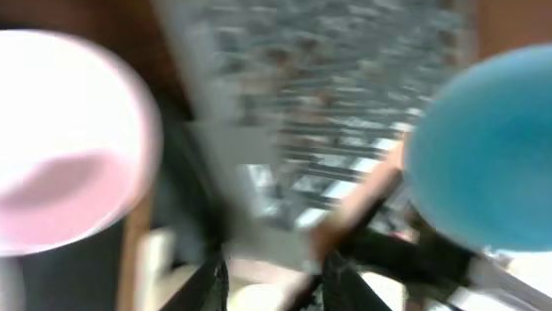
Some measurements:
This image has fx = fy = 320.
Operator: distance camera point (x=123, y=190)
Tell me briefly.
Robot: Close to 0.216 metres.
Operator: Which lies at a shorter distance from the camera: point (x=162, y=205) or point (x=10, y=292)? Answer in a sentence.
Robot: It looks like point (x=10, y=292) is nearer.
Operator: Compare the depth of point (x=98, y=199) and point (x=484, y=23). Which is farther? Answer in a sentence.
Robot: Point (x=484, y=23) sits farther back.
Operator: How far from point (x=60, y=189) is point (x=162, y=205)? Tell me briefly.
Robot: Around 0.082 metres, point to point.
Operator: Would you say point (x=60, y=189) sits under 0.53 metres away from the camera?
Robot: Yes
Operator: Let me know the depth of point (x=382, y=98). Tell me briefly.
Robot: 0.506 metres from the camera.
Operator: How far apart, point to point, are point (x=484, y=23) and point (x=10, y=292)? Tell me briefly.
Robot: ~0.913 metres
